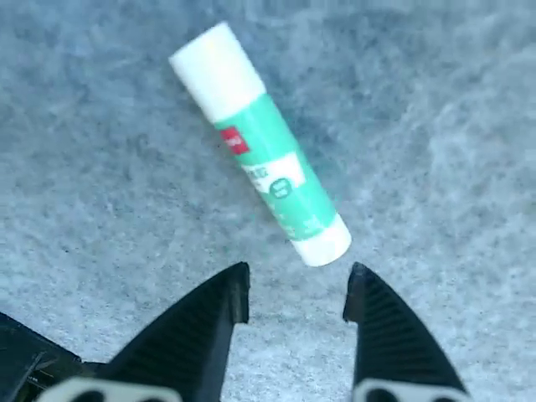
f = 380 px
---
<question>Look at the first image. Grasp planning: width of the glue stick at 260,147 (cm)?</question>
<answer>1.9 centimeters.</answer>
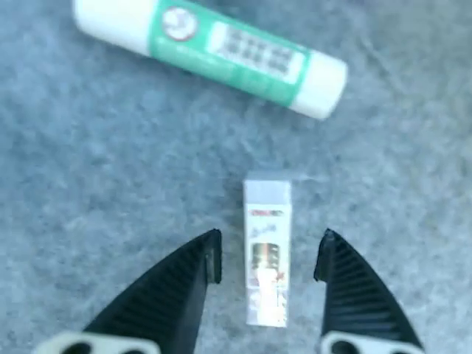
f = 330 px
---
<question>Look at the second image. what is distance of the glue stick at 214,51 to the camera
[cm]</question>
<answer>10.1 centimeters.</answer>
